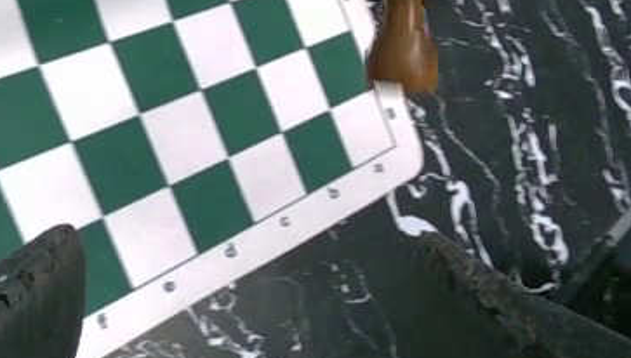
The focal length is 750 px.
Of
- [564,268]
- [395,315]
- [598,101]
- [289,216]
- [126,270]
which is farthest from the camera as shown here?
[598,101]

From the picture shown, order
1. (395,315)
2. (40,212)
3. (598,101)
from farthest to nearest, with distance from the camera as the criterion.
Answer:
(598,101)
(395,315)
(40,212)

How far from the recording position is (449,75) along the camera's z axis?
0.49 meters

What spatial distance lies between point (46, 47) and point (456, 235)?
273 millimetres

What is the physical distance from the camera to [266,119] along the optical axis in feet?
1.31

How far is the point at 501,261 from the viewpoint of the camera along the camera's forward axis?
0.50m

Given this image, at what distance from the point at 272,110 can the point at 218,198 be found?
0.06 m

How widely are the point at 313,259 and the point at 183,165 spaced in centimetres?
9.1

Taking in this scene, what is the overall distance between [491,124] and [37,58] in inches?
11.93

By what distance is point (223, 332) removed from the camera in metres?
0.37

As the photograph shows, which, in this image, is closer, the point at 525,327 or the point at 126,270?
the point at 525,327

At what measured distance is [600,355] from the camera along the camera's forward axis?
0.286ft

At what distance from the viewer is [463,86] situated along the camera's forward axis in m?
0.50

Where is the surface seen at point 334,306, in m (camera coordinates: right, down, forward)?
(0.010, 0.069, 0.414)

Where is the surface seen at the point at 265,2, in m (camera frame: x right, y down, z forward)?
(-0.028, -0.096, 0.406)

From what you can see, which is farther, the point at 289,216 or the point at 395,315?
the point at 395,315

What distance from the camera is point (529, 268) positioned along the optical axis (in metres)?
0.52

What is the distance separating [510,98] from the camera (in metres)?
0.53

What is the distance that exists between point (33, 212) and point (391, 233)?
0.21 metres

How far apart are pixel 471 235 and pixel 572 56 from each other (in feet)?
0.60

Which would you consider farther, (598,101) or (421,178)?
(598,101)

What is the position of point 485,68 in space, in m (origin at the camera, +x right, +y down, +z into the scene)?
(0.114, -0.074, 0.513)

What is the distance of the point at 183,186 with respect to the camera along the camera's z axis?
36.4 centimetres
